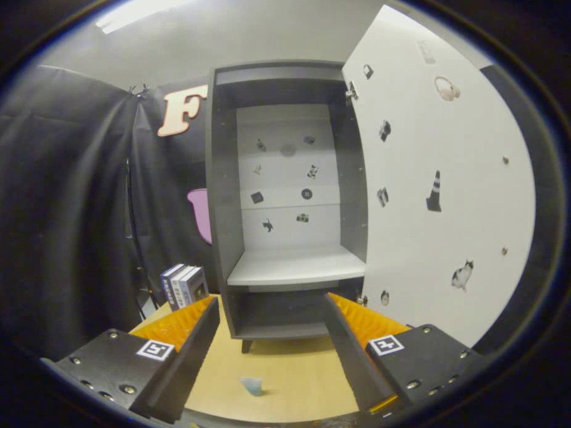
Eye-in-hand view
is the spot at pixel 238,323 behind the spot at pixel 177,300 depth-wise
nope
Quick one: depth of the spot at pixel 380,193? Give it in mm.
The distance from the camera to the spot at pixel 380,193 comes out to 349mm.
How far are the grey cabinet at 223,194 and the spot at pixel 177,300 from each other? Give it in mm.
From the grey cabinet at 223,194 to the spot at pixel 177,300 it is 469mm.
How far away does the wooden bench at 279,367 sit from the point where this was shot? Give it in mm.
Looking through the camera, the wooden bench at 279,367 is about 404mm away.
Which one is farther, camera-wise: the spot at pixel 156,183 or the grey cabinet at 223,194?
Checking the spot at pixel 156,183 against the grey cabinet at 223,194, the farther from the camera turns out to be the spot at pixel 156,183.
